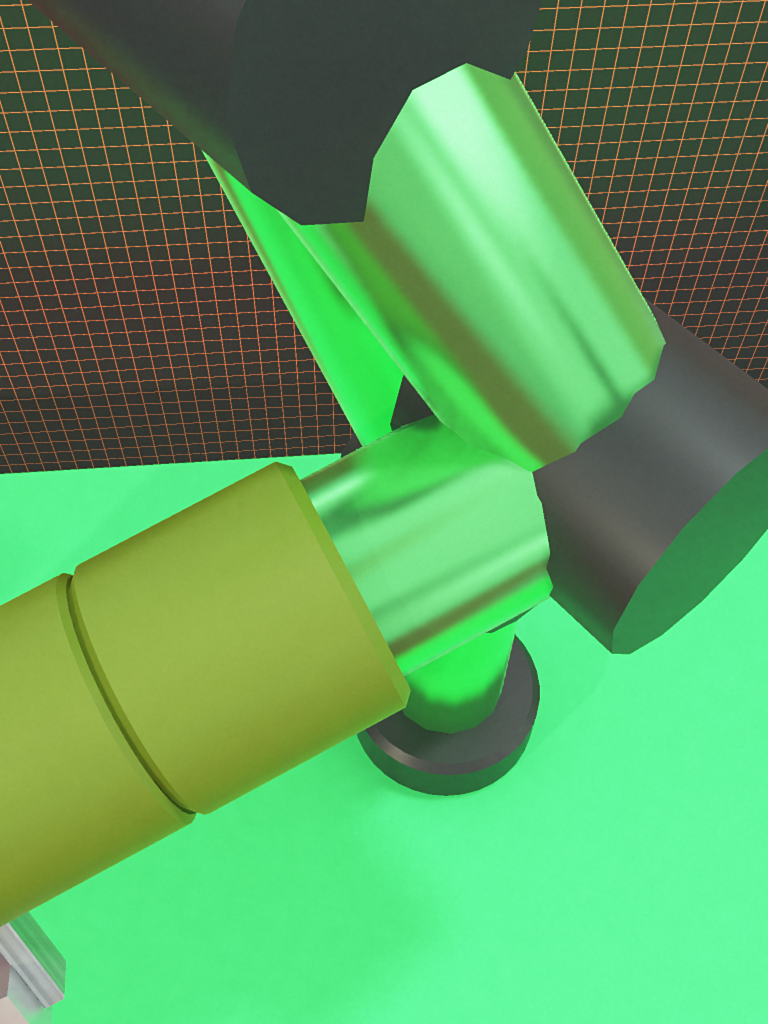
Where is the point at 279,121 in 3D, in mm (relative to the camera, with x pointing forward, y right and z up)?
(185, -17, 63)

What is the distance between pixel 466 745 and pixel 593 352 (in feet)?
1.114

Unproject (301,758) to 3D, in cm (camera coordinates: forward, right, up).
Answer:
(26.8, -1.9, -5.8)

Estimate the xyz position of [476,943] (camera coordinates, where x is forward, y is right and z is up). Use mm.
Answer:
(531, 43, -199)

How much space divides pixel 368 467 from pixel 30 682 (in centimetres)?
8.9

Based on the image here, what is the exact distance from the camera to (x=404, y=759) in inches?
21.52

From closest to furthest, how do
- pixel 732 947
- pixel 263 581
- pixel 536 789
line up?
1. pixel 263 581
2. pixel 732 947
3. pixel 536 789

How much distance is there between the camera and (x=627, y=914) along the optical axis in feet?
1.769

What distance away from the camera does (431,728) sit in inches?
21.69

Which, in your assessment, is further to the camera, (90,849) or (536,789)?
(536,789)

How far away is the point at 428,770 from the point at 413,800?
3.2cm

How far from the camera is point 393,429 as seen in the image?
29.1cm

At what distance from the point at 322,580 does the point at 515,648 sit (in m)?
0.343

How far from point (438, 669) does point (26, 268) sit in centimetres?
42.4

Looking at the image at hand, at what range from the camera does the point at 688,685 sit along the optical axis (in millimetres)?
607

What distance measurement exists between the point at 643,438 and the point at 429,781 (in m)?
0.340

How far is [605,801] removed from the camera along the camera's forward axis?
570mm

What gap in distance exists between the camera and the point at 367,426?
33.5 centimetres

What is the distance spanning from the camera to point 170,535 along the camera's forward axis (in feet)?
0.863

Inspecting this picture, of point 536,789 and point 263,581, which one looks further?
point 536,789

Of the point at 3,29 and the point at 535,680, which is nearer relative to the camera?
the point at 535,680

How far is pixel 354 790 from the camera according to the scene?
571 millimetres

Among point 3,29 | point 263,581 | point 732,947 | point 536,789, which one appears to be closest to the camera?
point 263,581
